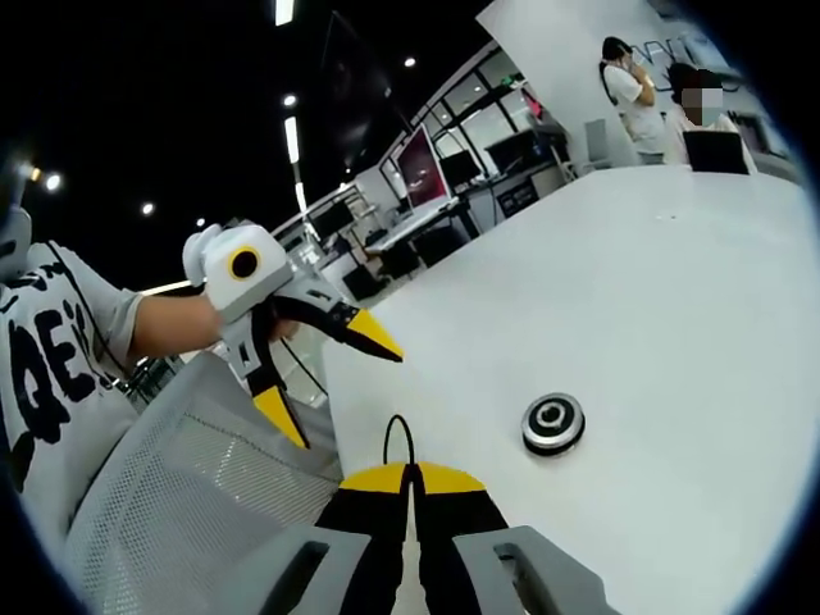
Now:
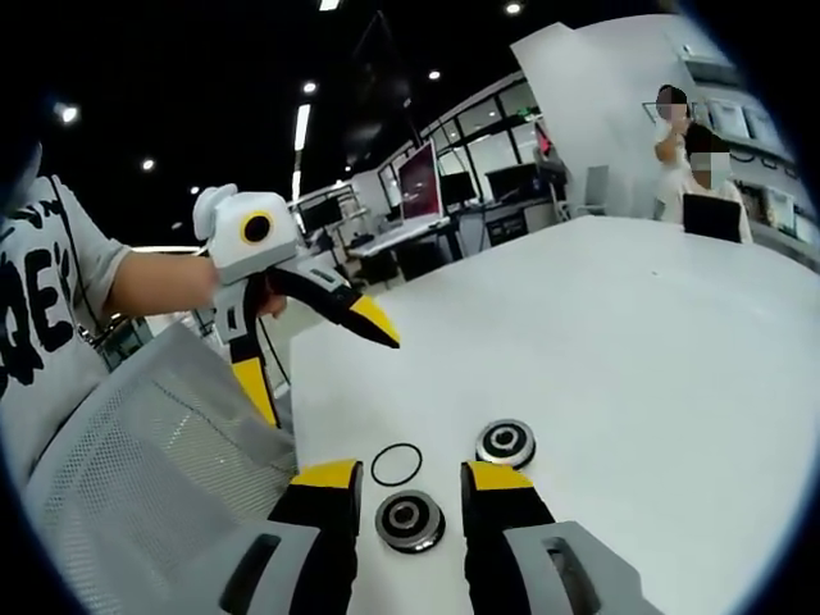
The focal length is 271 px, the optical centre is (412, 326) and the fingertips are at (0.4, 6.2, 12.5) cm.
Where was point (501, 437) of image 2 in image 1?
[547, 414]
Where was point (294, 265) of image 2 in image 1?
[292, 289]
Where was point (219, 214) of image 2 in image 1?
[207, 258]
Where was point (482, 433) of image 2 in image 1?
[527, 413]
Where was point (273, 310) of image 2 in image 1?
[285, 334]
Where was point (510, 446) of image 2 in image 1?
[558, 423]
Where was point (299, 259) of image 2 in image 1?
[296, 281]
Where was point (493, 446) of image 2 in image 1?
[540, 425]
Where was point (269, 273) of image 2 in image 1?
[272, 300]
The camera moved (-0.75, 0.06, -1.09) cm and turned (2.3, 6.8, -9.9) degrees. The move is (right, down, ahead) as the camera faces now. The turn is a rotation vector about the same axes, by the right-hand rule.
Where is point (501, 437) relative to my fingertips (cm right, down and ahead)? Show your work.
In image 1: (547, 414)
Lens distortion: too large to triangulate
Estimated depth ≈ 16.9 cm
Right of the camera ≈ 6.1 cm
Down from the camera ≈ 7.7 cm
From the fingertips = (right, down, depth) - fingertips = (6.1, 7.7, 16.9) - (0.4, 6.2, 12.5) = (5.7, 1.5, 4.4) cm
Between the fingers? no
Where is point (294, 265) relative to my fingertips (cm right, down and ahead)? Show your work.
In image 1: (292, 289)
Lens distortion: too large to triangulate
Estimated depth ≈ 21.2 cm
Right of the camera ≈ -10.1 cm
Down from the camera ≈ -5.2 cm
From the fingertips = (right, down, depth) - fingertips = (-10.1, -5.2, 21.2) - (0.4, 6.2, 12.5) = (-10.5, -11.4, 8.7) cm
Between the fingers? no
